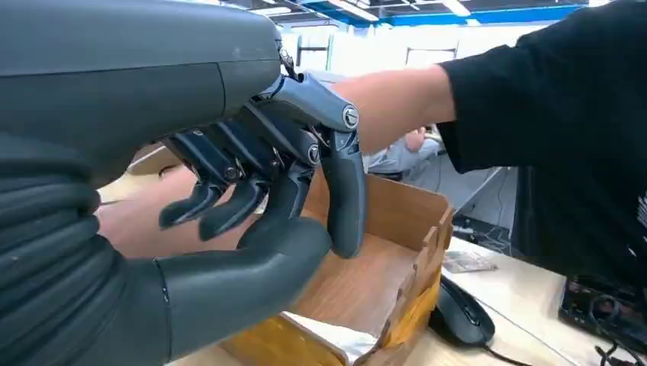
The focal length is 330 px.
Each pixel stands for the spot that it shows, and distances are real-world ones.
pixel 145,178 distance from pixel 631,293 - 33 inches
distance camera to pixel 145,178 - 28 inches
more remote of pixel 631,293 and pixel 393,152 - pixel 393,152
